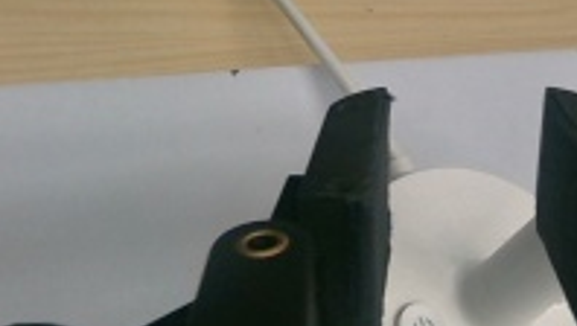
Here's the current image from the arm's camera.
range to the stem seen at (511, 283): 17.0 centimeters
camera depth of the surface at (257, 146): 24.4 centimeters
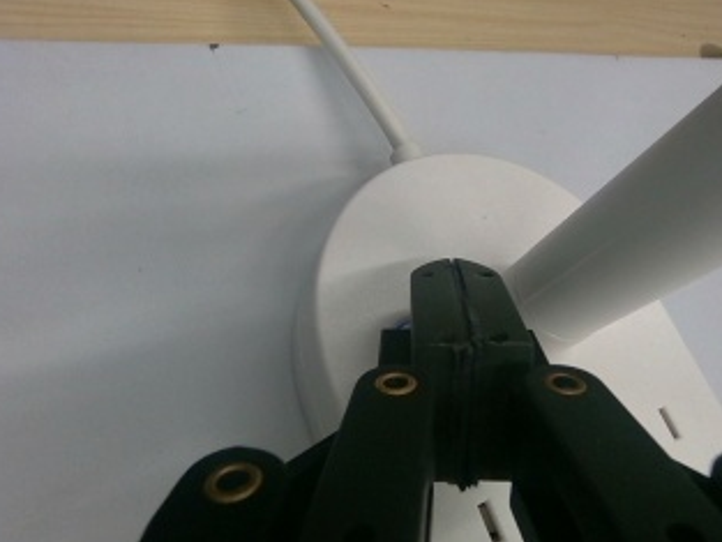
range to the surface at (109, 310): 12.7 centimeters
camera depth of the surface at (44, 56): 15.3 centimeters
